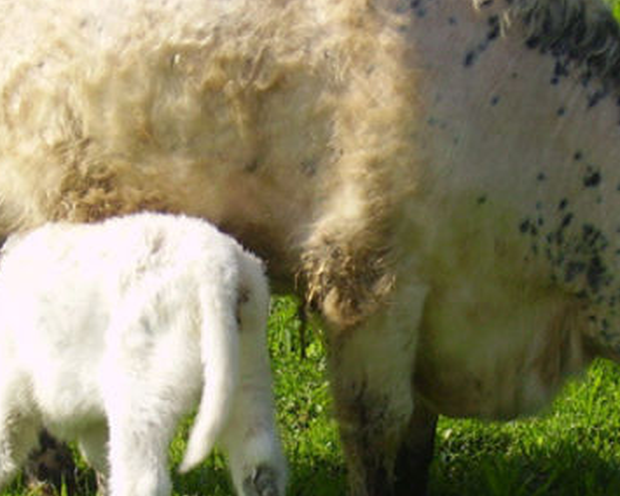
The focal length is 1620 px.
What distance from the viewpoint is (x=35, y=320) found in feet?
17.0

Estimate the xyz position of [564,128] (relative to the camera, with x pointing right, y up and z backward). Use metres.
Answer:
(0.84, 0.40, -5.36)

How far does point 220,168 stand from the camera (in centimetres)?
546

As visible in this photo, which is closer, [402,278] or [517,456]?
[402,278]

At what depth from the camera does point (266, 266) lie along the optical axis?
551 cm

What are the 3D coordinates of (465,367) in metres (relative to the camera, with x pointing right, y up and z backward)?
(0.53, -0.41, -5.53)

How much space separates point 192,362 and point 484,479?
190cm

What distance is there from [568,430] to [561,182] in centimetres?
166

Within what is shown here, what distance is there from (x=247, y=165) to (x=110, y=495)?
123 centimetres

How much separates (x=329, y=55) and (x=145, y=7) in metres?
0.69

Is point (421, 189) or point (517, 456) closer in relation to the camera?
point (421, 189)

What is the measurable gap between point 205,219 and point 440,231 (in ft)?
2.69

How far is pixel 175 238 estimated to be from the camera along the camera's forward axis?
494 centimetres

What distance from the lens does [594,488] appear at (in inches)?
242

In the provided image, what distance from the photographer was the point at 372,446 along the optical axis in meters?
5.45

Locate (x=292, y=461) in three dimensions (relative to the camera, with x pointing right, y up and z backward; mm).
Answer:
(-71, -867, -6545)

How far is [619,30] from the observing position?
5551 mm

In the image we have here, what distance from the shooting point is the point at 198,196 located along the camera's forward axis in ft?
18.1

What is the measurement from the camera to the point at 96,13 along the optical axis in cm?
562

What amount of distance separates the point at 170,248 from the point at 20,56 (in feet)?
4.01
